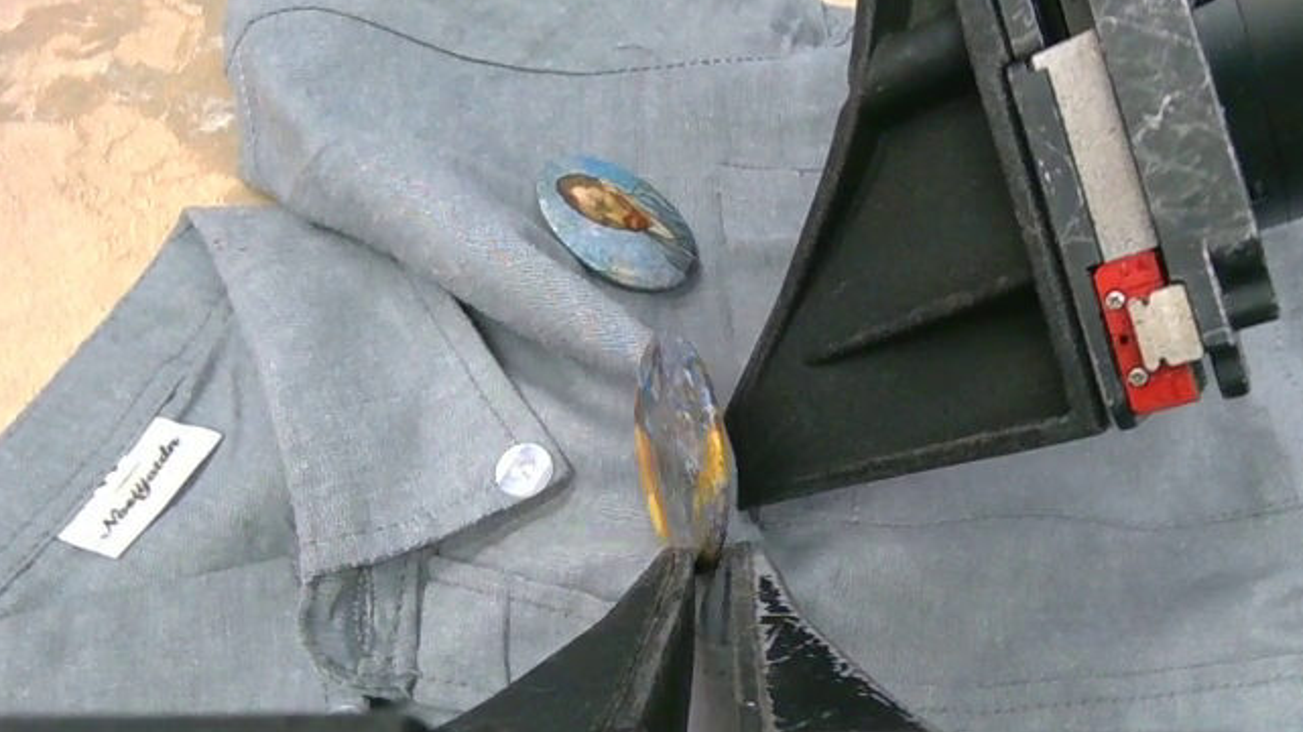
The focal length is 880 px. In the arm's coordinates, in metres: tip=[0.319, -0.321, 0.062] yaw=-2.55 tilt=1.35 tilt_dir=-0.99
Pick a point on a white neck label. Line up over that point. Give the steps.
White neck label: pixel (157, 466)
Where the gripper would land: (711, 636)
Gap right in the image ≈ -0.129 m
Gap up in the image ≈ 0.036 m
Image right, in the arm's axes = (cos(yaw), sin(yaw)) = (cos(-2.55), sin(-2.55)) = (-0.830, -0.558)
Image up, in the arm's axes = (-sin(yaw), cos(yaw)) = (0.558, -0.830)
Move = gap right * image right + gap up * image up = -0.129 * (-0.830, -0.558) + 0.036 * (0.558, -0.830) = (0.127, 0.042) m
New position = tip + move = (0.319, -0.321) + (0.127, 0.042) = (0.446, -0.279) m
Length of the move = sqrt(0.127^2 + 0.042^2) = 0.134 m
Lined up to begin with (within 0.02 m)? 0.134 >= 0.02, so no
